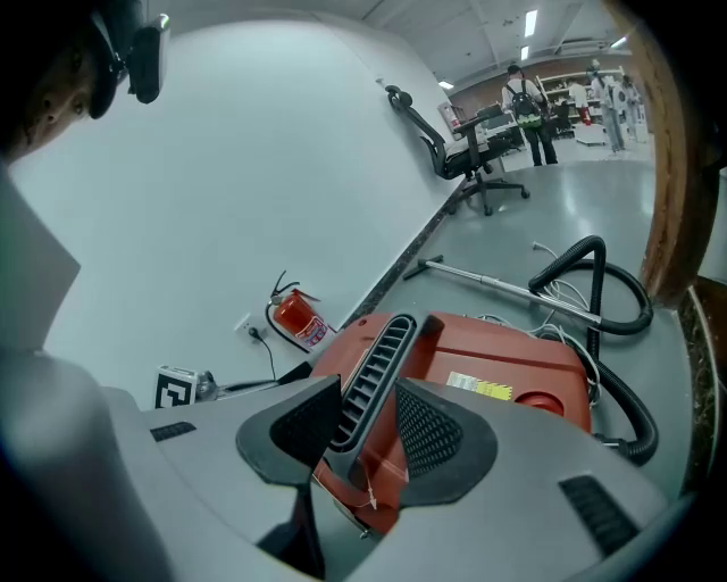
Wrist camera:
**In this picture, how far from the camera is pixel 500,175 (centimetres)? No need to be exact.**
The image puts pixel 500,175 at a depth of 122 centimetres.

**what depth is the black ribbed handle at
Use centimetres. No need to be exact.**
The distance between the lens and the black ribbed handle is 11 centimetres.

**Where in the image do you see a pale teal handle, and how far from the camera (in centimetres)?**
I can't find the pale teal handle in this picture.

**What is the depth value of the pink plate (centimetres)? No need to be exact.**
I can't tell, because I don't see any pink plate.

